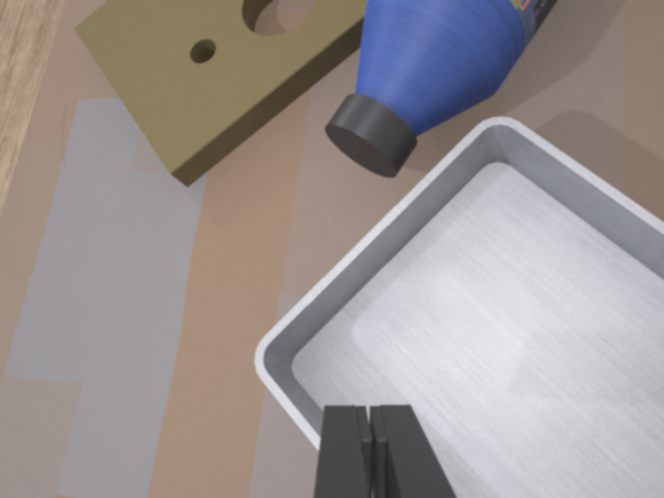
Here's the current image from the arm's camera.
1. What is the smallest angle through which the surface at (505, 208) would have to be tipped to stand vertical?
roughly 90°
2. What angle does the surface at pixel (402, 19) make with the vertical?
roughly 62°
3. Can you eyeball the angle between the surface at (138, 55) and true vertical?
roughly 90°
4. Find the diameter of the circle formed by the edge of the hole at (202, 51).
roughly 1.3 centimetres
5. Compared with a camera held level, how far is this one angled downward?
roughly 66°
